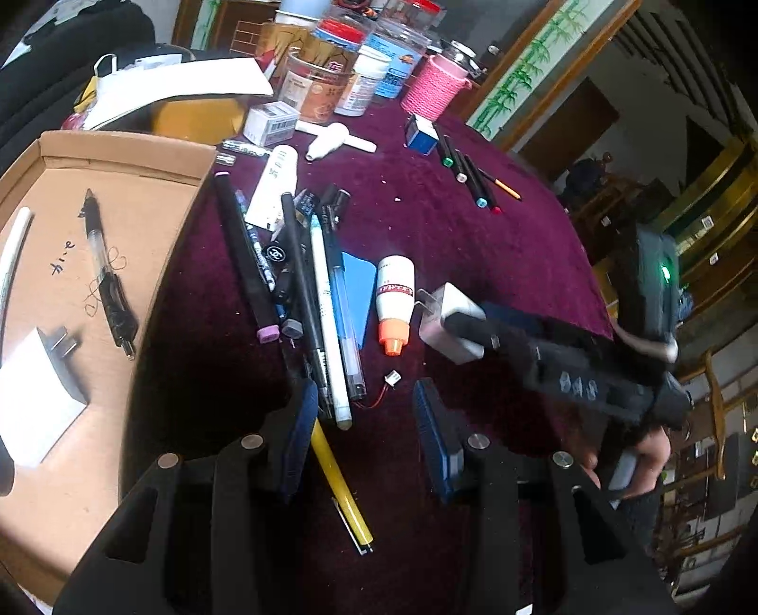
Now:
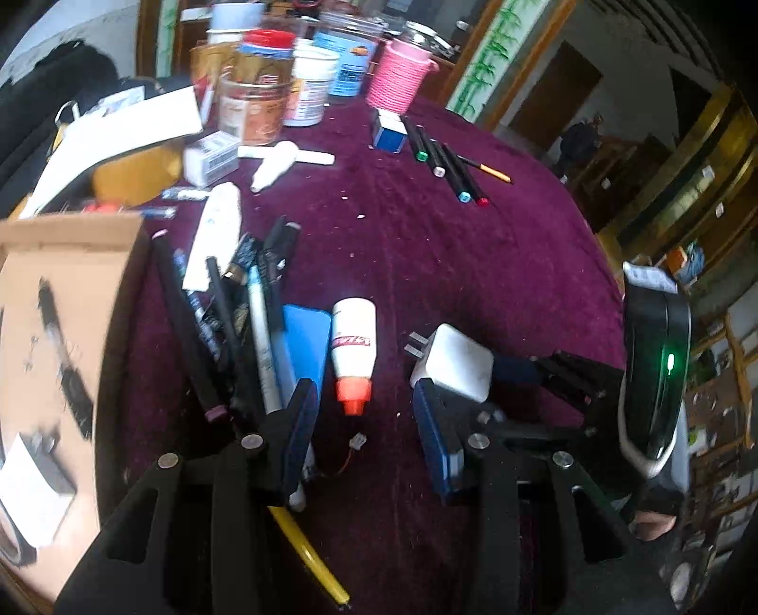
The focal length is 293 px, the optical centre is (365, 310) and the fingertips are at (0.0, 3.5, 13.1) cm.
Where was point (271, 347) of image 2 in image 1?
[329, 280]
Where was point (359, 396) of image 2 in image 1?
[399, 336]
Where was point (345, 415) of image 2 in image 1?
[385, 352]
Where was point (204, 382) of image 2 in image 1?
[261, 303]
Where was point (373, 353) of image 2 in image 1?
[412, 303]
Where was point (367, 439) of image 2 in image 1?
[401, 377]
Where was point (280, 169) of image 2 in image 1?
[331, 146]
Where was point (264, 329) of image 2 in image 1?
[324, 265]
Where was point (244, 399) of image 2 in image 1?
[301, 319]
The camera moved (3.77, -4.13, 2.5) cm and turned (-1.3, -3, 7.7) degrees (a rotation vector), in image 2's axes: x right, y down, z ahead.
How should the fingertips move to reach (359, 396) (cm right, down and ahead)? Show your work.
Match in image 1: (399, 336)
Lens distortion: small
Corrected for the turn = (399, 336) rotated by (1.3, 3, -7.7) degrees = (417, 324)
Shift in y = 324 − 396 = -72 px
Pixels from centre = 324 − 310 = 14 px
Depth = (focal length × move down − pixels from centre × move ahead) / shift = (293 × (-4.13) − 14 × 2.5) / (-72) = (-1210.09 − 35) / (-72) = -1245.09 / (-72) = 17.3 cm
Right of the camera ≈ -0.4 cm
Down from the camera ≈ 5.2 cm
From the fingertips = (right, down, depth) − fingertips = (-0.4, 5.2, 17.3) − (0.0, 3.5, 13.1) = (-0.4, 1.7, 4.2) cm
Would closing now pinch that exact spot? no
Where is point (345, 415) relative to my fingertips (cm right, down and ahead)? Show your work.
Match in image 1: (385, 352)
Lens distortion: small
Corrected for the turn = (385, 352) rotated by (1.3, 3, -7.7) degrees = (405, 341)
Shift in y = 341 − 415 = -74 px
Pixels from centre = 341 − 310 = 31 px
Depth = (focal length × move down − pixels from centre × move ahead) / shift = (293 × (-4.13) − 31 × 2.5) / (-74) = (-1210.09 − 77.5) / (-74) = -1287.59 / (-74) = 17.4 cm
Right of the camera ≈ -1.2 cm
Down from the camera ≈ 6.5 cm
From the fingertips = (right, down, depth) − fingertips = (-1.2, 6.5, 17.4) − (0.0, 3.5, 13.1) = (-1.2, 3.0, 4.3) cm
Would closing now pinch that exact spot? no
